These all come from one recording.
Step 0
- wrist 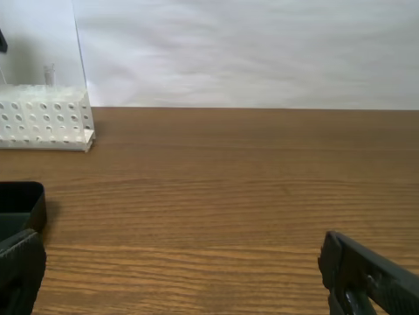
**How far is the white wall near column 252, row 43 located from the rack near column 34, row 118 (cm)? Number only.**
41.6

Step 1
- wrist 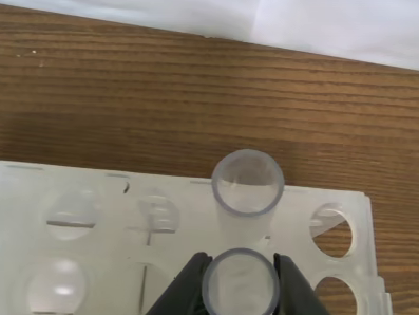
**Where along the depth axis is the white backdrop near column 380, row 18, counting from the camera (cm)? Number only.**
22.3

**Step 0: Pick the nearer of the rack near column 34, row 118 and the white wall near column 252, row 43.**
rack

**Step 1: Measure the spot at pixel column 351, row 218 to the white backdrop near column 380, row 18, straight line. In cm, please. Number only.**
16.6

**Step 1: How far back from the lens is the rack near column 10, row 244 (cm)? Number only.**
11.3

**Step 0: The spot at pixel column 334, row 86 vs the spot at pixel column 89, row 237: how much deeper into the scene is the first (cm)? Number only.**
31.9

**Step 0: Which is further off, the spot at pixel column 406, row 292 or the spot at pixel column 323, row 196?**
spot at pixel column 323, row 196

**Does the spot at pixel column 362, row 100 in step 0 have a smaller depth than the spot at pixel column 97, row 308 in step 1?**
no

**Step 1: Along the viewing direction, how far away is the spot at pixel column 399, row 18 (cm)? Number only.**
22.1

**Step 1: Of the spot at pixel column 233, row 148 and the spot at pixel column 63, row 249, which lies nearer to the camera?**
spot at pixel column 63, row 249

